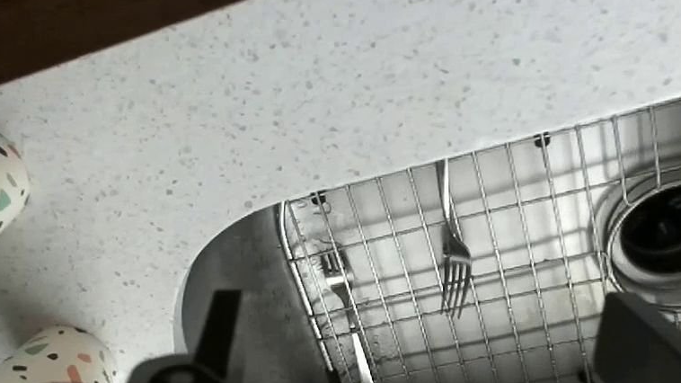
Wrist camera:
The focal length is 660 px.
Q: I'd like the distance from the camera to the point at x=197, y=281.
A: 39.0 centimeters.
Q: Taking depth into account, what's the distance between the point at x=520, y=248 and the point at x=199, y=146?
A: 35.1 centimeters.
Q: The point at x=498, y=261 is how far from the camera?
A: 59.0 centimeters.
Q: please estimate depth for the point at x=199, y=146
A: 33.5 centimeters.
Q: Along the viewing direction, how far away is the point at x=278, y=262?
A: 59.7 centimeters.
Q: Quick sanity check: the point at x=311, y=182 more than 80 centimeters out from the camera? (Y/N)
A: N.
